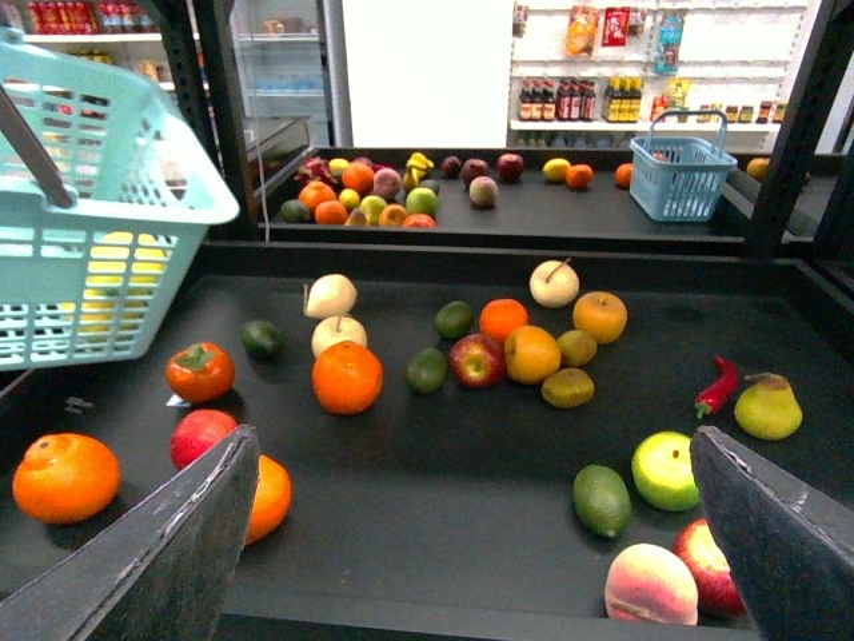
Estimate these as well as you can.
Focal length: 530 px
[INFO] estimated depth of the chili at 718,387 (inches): 30
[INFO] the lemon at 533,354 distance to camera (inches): 30
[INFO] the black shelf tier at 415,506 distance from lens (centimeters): 61
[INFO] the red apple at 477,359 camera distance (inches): 30
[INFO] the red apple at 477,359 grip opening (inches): 3
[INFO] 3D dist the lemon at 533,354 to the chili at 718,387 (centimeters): 27
